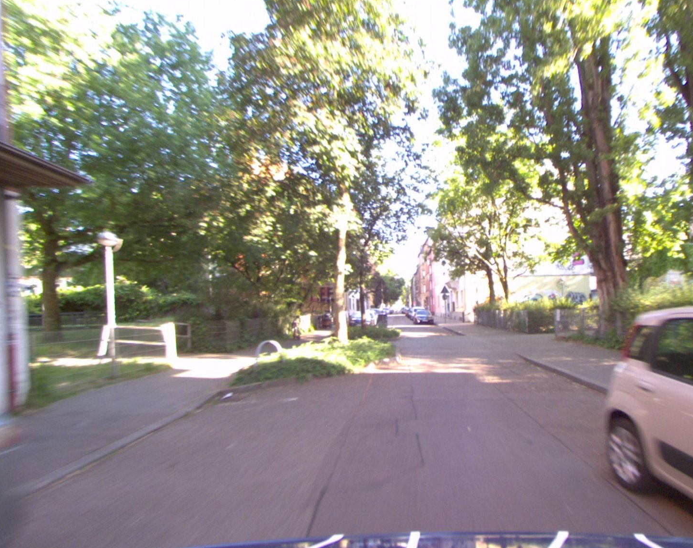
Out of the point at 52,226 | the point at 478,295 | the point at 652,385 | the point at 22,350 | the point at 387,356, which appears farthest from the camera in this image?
the point at 478,295

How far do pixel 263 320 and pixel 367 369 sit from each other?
10.4m

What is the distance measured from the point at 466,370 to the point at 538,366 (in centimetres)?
185

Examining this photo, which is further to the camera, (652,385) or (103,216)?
(103,216)

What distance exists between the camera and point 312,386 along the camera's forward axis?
32.4 ft

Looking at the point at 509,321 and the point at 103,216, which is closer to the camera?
the point at 103,216

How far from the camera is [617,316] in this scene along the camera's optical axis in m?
11.1

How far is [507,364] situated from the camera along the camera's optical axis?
11.5 meters

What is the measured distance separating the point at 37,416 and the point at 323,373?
5052 millimetres

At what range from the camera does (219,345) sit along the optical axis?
56.7 ft

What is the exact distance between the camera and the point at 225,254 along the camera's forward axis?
2705 cm

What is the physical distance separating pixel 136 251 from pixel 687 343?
20.0 metres

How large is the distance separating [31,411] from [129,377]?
2961 millimetres

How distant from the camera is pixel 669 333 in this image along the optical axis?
2897 millimetres

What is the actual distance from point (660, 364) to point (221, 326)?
54.9 ft

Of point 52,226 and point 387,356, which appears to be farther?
point 52,226

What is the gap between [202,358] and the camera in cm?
1588

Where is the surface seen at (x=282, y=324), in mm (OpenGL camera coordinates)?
(-3092, -2719, -23650)

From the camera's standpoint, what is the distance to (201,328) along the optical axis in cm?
1632

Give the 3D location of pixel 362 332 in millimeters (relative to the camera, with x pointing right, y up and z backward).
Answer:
(997, -2981, -21728)

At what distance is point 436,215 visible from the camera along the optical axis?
2545 centimetres

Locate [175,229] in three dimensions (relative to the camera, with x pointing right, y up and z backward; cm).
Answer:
(-694, 176, -2024)

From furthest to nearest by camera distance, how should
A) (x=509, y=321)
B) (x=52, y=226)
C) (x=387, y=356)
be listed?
(x=509, y=321), (x=52, y=226), (x=387, y=356)
